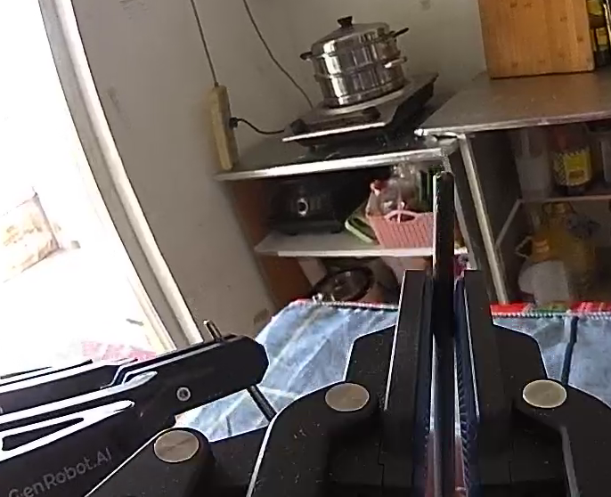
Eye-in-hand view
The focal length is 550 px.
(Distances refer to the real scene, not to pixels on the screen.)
<question>Please determine how far apart the point at (329, 51) and the point at (26, 299) are.</question>
<answer>2.87 metres</answer>
<question>If I'm looking through this camera, how far away is the point at (183, 57)?</question>
<answer>1.47 metres</answer>
<question>Determine whether the point at (325, 73) or the point at (26, 299) is closer to the camera.</question>
<answer>the point at (325, 73)</answer>
<question>How far is the point at (325, 73) to the point at (216, 376)?</question>
<answer>1.33 metres</answer>
<question>need distance the point at (79, 422) to the point at (7, 309)</question>
<answer>3.66 metres</answer>
<question>Compute the depth of the point at (329, 51) in camera coordinates.</question>
<answer>1.36 metres</answer>
